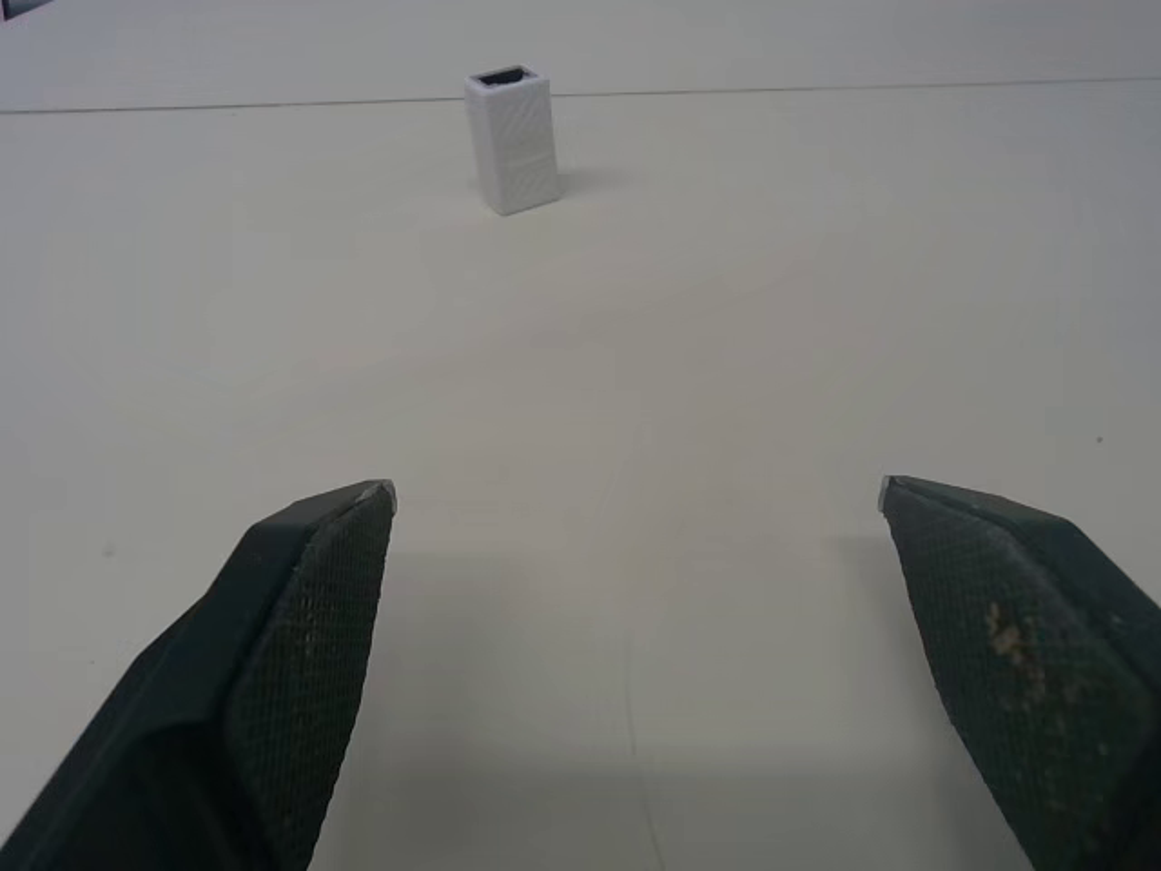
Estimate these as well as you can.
Question: What's your best estimate of how long the white coupler is?
Answer: Maybe 37 mm.

Question: Before the grasp: does the white coupler fit within a 10 mm grip aperture?
Answer: no

Question: Depth reading at the white coupler?
Answer: 194 mm.

